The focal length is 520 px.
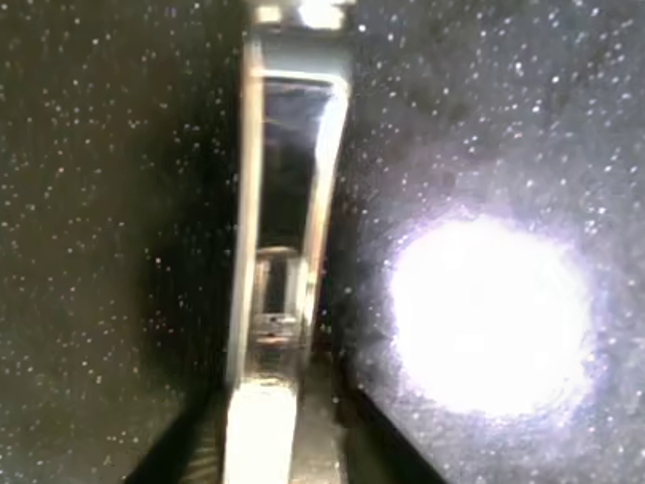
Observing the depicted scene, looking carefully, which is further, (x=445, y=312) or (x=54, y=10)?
(x=445, y=312)

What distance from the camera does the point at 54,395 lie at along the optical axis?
3.82 inches

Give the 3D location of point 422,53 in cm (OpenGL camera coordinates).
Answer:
(1.7, 3.2, -8.9)

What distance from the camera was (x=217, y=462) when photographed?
7.4cm

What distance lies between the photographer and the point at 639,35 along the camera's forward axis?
0.09 metres

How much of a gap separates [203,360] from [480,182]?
0.06m

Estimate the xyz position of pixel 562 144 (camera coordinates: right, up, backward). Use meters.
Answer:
(0.042, 0.017, -0.094)

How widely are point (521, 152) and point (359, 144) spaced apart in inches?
1.13

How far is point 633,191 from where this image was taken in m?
0.10

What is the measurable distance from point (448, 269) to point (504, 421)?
3.4cm

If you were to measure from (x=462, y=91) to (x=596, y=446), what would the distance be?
77 mm

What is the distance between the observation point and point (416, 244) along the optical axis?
97 mm

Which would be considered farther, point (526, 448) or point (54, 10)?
point (526, 448)

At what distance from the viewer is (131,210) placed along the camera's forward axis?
0.294ft

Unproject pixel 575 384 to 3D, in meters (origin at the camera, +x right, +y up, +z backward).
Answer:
(0.049, -0.028, -0.107)

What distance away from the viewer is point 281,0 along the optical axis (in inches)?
3.24

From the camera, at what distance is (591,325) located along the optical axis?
4.09 inches

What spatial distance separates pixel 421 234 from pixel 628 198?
3.7 cm

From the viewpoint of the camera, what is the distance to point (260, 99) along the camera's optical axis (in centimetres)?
8.1

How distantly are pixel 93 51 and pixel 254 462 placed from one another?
78 mm
